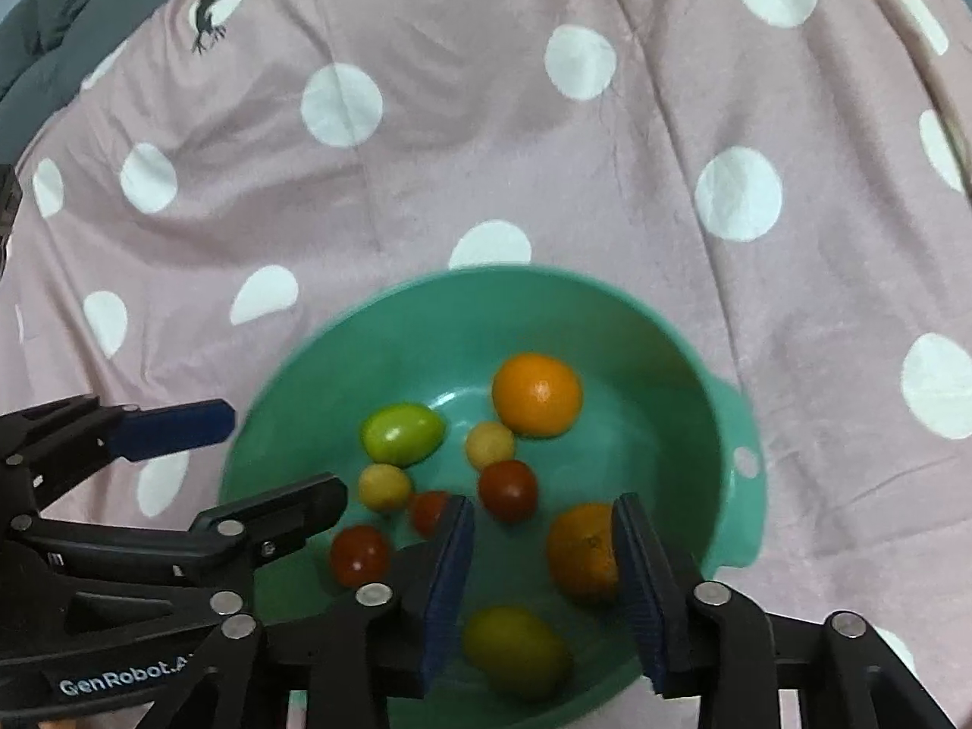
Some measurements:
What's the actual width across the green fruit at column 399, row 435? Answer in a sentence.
Width-wise, the green fruit at column 399, row 435 comes in at 44 mm.
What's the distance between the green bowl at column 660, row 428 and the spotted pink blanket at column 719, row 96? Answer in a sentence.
The actual distance between the green bowl at column 660, row 428 and the spotted pink blanket at column 719, row 96 is close to 257 mm.
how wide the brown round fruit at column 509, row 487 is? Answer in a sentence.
Side to side, the width of the brown round fruit at column 509, row 487 is about 28 mm.
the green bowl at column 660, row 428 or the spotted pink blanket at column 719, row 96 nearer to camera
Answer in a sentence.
Between the green bowl at column 660, row 428 and the spotted pink blanket at column 719, row 96, the one more in the foreground is the green bowl.
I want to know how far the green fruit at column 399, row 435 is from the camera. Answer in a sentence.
The camera sees the green fruit at column 399, row 435 at a depth of 231 mm.
